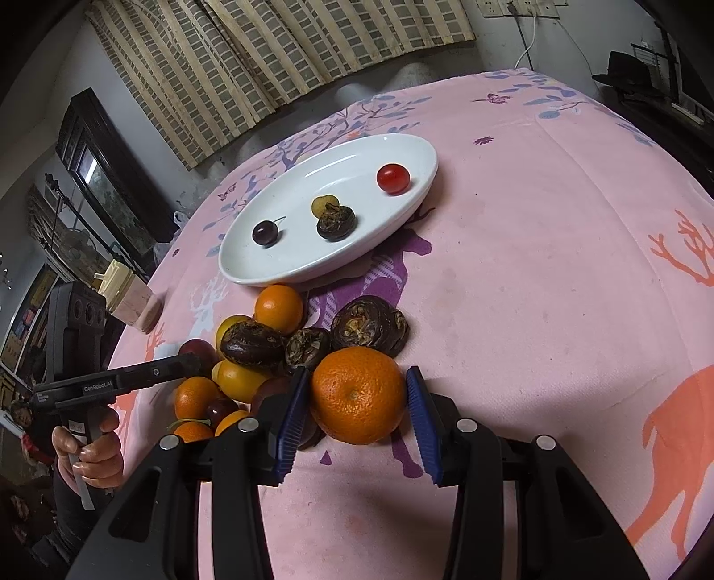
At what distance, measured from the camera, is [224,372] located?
0.165m

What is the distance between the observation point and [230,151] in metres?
1.104

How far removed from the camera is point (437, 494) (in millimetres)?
99

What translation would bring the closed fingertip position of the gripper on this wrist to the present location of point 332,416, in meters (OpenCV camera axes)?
(-0.013, 0.012, -0.017)

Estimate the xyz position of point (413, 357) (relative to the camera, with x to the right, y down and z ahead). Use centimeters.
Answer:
(3.1, 3.0, 15.1)

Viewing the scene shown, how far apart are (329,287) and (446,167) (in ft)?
0.572

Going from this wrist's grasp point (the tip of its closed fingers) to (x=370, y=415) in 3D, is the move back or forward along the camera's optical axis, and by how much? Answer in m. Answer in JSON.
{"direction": "back", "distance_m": 0.020}

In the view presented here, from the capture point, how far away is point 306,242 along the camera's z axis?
265mm

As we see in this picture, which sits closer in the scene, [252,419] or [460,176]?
[252,419]

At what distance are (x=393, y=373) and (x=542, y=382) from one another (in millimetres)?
74

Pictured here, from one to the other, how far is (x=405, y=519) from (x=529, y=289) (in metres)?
0.139

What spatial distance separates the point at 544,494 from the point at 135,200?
73.73 inches

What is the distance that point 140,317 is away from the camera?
1.123 feet

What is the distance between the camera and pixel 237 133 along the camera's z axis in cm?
88.6

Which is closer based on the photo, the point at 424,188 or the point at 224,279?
the point at 424,188

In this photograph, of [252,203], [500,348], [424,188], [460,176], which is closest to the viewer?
[500,348]

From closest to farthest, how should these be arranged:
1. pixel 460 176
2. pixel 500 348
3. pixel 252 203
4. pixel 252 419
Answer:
pixel 252 419
pixel 500 348
pixel 460 176
pixel 252 203

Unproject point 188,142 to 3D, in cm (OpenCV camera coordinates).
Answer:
(-85.3, -80.8, 100.6)

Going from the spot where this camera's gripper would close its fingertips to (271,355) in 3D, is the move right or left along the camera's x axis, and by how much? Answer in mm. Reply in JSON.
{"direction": "left", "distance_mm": 55}

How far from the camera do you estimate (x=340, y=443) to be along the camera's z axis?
0.455ft

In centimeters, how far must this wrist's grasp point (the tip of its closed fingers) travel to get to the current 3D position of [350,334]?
3.1

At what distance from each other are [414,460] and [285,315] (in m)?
0.129

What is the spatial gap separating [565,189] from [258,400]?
0.266 metres

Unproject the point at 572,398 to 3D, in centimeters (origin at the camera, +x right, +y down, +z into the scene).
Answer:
(10.0, 4.4, 9.4)

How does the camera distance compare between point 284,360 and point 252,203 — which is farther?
point 252,203

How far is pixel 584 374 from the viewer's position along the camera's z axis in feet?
0.316

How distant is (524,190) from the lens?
0.181 m
